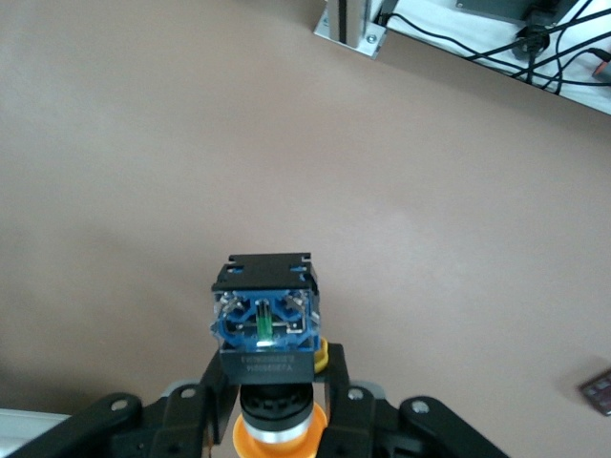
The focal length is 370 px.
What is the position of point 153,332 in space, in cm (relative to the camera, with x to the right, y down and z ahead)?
(-19.0, 12.5, 45.0)

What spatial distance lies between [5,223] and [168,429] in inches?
20.96

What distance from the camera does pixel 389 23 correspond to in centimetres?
45.7

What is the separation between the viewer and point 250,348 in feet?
0.414

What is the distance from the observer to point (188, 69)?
1.568 feet

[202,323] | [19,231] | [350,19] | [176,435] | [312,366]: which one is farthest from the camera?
[19,231]

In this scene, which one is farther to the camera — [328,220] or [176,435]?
[328,220]

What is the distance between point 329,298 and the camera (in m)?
0.435

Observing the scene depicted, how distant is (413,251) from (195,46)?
38.3cm

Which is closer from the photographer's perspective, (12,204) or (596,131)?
(596,131)

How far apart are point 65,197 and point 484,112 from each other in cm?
53.7

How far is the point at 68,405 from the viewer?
45.1 cm

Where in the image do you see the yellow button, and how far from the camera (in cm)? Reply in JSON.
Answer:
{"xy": [277, 442], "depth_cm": 13.6}

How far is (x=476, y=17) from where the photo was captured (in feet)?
1.464

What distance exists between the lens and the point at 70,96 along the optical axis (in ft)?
1.609

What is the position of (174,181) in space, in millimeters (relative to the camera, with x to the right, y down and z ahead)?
(-169, -62, 465)

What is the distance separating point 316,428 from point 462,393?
327 millimetres

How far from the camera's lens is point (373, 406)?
0.366ft
